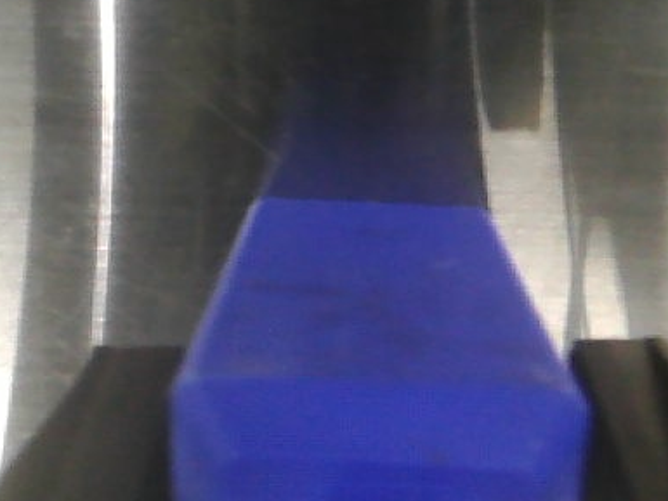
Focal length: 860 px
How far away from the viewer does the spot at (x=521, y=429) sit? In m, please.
0.084 m
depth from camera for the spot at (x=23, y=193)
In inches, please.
6.4 in
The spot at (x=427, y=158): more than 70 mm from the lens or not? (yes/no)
yes
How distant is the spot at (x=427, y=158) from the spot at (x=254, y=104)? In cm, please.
3.3 cm
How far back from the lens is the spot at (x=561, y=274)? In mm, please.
163 mm
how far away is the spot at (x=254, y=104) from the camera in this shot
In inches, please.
6.1 in
